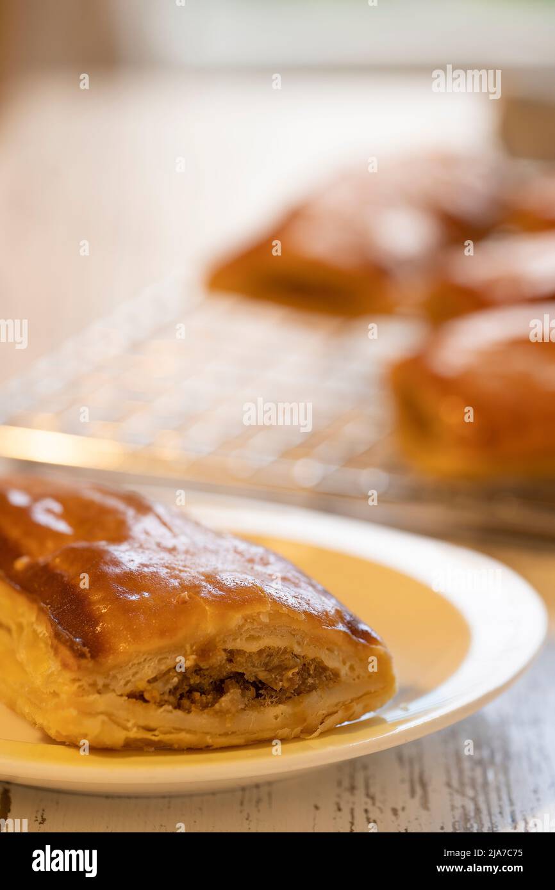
The true length of the blurred pastry in background at (369, 235), not its pixel size, is 11cm.
The distance from the camera to the blurred pastry in background at (369, 235) is 66cm.
The distance of the meat filling at (238, 681) from the blurred pastry in background at (369, 235) is about 31cm.
